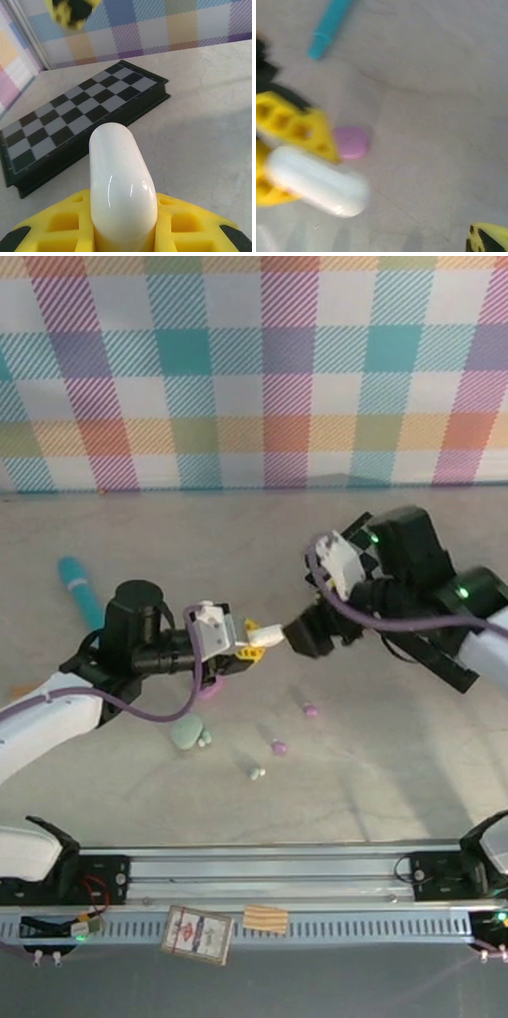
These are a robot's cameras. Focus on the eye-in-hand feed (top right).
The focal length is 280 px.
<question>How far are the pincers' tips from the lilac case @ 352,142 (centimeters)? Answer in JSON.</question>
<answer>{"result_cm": 28.0}</answer>
